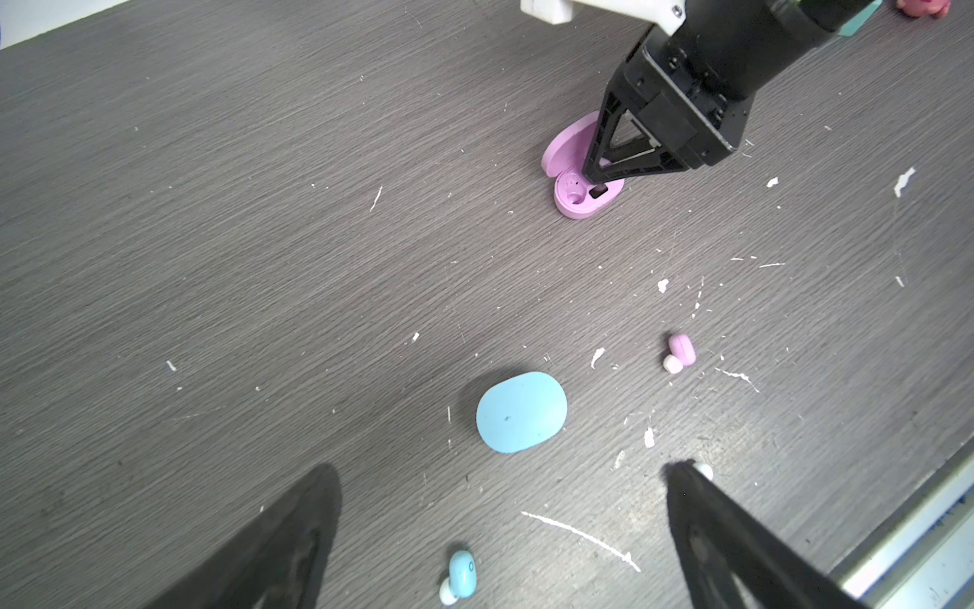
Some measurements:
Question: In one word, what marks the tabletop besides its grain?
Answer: Scratches

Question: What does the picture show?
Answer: A black robotic gripper reaches into an open pink case on a scuffed dark wood-grain surface, with a rounded light blue case and small two-part pink-and-white and blue-and-white objects nearby.

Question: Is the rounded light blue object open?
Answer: No, it looks closed.

Question: Determine the axial distance between the fingertips and the point at pixel (521, 411).
Answer: Around 0.094 meters.

Question: How far is the fingertip position from the open pink case at pixel (575, 204)?
Answer: Around 0.214 meters.

